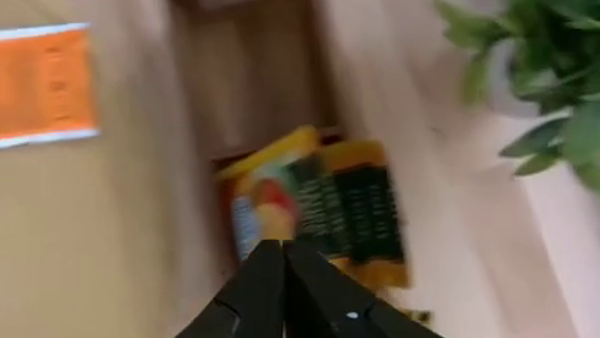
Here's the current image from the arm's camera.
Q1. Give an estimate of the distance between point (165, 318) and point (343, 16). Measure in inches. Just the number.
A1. 8.0

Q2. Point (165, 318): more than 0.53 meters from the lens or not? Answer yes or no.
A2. no

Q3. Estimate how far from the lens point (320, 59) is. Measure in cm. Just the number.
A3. 24.5

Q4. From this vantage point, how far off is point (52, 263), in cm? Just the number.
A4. 24.8

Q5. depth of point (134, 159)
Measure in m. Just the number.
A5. 0.258

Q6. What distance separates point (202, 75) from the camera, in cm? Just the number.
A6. 26.0

